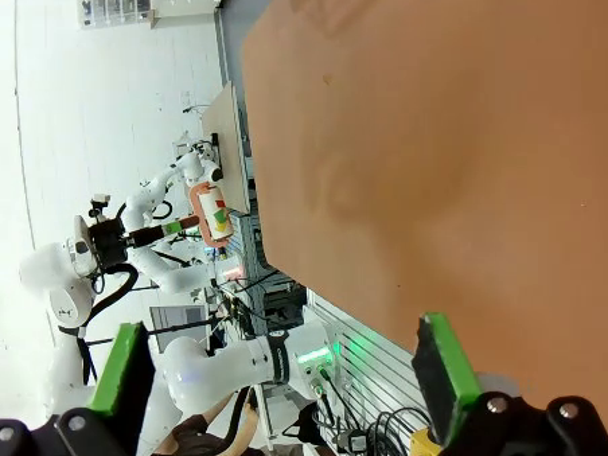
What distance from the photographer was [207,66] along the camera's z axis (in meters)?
4.09

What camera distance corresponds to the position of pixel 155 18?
3.83 m

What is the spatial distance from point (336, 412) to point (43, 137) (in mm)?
3483

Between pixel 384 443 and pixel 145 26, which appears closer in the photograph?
pixel 384 443

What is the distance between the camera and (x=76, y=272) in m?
0.91

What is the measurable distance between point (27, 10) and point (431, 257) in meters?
4.24

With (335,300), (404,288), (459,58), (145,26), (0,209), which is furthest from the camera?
(145,26)

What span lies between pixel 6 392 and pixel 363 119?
417.2cm

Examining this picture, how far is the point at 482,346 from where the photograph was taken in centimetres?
46.4

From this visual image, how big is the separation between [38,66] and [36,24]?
1.253ft

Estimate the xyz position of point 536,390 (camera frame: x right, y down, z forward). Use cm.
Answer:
(20.8, 14.7, 38.7)

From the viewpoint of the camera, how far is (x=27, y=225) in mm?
3539

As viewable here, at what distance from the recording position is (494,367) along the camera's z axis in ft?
1.46

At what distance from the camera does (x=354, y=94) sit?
67.6 cm

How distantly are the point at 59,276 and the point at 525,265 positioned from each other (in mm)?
839

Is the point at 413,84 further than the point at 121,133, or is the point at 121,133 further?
the point at 121,133

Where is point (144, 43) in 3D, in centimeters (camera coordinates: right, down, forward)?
(-137.4, -158.5, 384.2)

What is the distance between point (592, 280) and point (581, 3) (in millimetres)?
203

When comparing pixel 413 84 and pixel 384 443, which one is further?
pixel 384 443

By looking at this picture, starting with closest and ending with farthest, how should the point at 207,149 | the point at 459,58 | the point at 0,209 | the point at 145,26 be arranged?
the point at 459,58 → the point at 207,149 → the point at 0,209 → the point at 145,26

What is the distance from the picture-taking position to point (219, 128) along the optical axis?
2363mm

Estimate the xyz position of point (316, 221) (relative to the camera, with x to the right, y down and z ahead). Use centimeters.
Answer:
(2.4, -1.2, 90.8)

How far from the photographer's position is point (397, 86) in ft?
1.83
